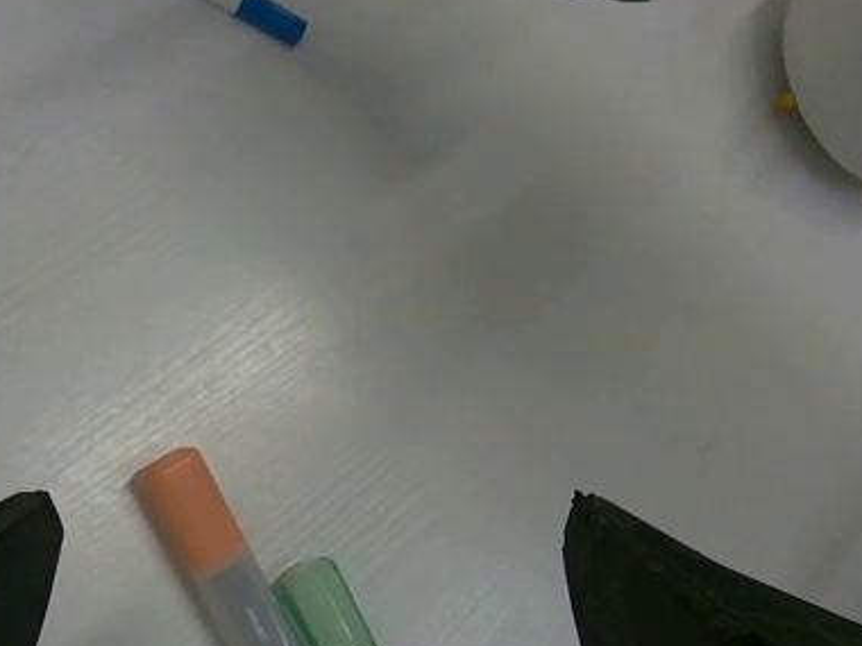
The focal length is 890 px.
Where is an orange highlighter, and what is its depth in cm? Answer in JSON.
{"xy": [180, 495], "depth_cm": 31.9}
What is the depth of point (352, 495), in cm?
36.5
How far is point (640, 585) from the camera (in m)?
0.111
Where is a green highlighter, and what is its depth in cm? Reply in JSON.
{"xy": [316, 599], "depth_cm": 33.8}
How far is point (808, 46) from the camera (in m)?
0.500
